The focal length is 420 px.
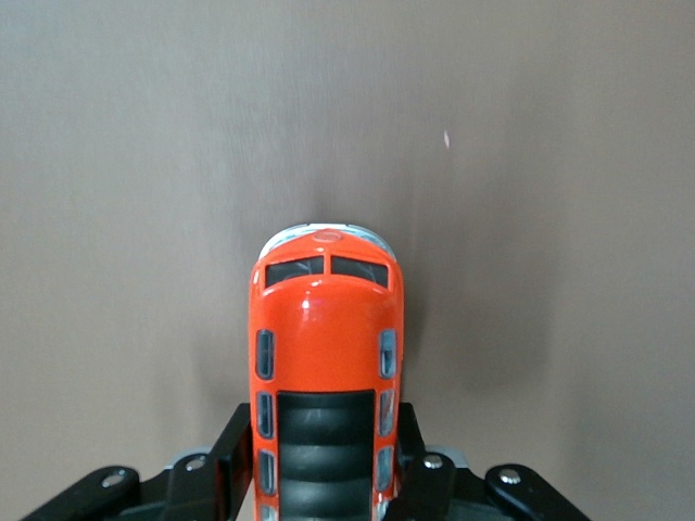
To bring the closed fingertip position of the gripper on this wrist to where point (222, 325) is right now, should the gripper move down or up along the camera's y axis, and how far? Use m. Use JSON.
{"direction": "up", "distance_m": 0.039}

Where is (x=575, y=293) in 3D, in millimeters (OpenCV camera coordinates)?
(89, 11, 167)

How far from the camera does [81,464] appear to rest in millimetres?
168

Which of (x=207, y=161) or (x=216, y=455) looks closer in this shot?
(x=216, y=455)

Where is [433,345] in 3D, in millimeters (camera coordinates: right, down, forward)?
(33, 32, 168)

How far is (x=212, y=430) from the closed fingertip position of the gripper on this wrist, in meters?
0.05

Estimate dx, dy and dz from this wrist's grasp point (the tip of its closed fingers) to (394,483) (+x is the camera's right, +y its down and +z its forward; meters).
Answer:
(0.024, 0.005, -0.036)

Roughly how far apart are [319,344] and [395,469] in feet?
0.16

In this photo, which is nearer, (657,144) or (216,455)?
(216,455)

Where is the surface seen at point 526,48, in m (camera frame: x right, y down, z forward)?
(0.064, -0.079, 0.152)

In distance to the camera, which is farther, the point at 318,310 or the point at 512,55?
the point at 512,55

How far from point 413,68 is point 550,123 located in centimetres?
5.5

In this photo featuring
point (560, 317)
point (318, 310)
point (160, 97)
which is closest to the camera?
point (318, 310)

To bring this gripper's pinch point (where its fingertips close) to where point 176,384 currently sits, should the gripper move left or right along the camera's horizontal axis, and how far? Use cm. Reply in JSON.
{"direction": "left", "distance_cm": 5.8}

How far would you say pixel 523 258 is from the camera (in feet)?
0.54

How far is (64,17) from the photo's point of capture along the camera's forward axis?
5.61 inches

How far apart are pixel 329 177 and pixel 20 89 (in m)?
0.11

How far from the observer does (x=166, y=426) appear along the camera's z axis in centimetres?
16.7

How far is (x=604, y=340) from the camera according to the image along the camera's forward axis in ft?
0.56

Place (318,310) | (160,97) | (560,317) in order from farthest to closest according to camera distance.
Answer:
(560,317), (160,97), (318,310)

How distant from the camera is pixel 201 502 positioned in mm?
92

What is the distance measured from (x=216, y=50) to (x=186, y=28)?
1.2 cm

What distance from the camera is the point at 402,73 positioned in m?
0.15

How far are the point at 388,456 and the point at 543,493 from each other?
0.142 feet

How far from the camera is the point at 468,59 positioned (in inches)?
5.96

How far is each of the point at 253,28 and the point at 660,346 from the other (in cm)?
20.1

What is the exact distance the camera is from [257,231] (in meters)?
0.16
